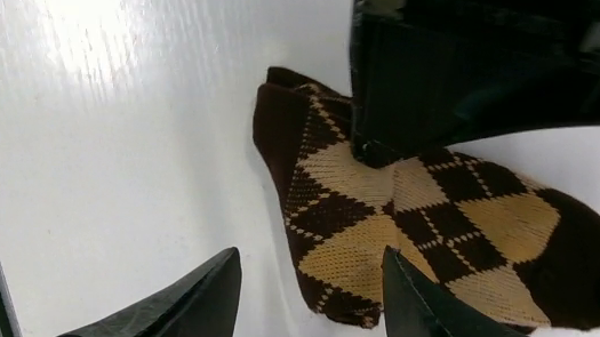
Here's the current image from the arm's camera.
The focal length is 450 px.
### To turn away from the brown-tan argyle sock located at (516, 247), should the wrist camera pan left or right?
Left.

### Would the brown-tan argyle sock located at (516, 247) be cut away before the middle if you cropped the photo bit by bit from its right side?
Yes.

